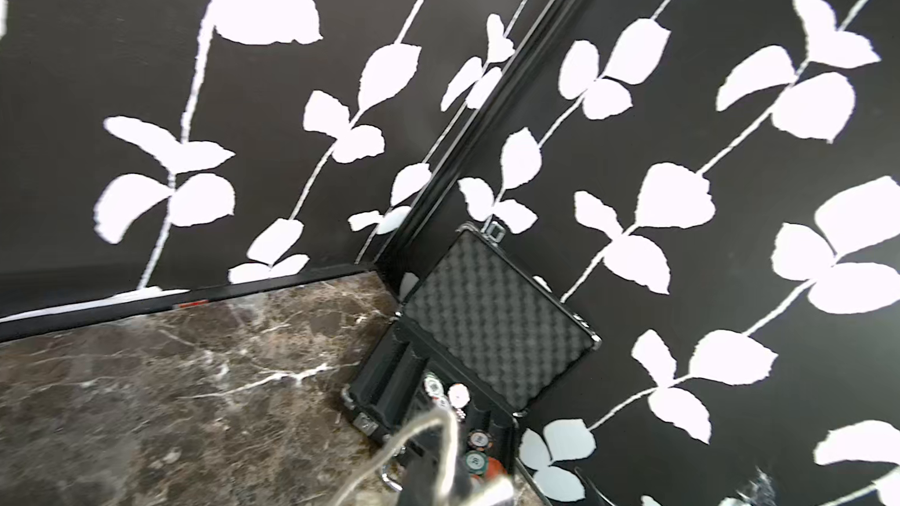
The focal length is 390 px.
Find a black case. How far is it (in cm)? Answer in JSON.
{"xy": [483, 329], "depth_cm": 70.8}
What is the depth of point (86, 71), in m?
0.312
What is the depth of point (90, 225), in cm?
40.5
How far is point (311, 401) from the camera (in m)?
0.540
